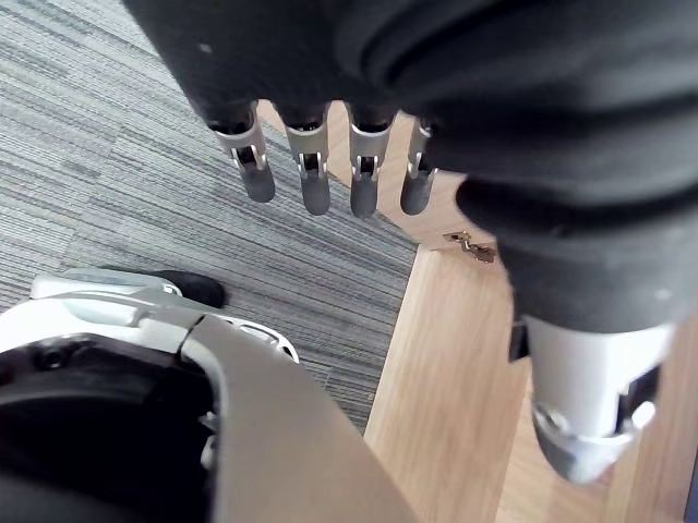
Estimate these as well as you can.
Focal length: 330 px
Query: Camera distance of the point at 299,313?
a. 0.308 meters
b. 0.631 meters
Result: b.
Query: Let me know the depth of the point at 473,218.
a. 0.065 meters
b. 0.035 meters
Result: a.
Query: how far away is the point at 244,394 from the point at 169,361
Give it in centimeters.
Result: 2.9 centimeters
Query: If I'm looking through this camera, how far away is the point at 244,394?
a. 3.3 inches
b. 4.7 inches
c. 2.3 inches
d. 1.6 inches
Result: c.
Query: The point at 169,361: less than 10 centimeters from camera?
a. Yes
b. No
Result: a.
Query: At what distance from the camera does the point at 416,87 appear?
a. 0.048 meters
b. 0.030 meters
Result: a.
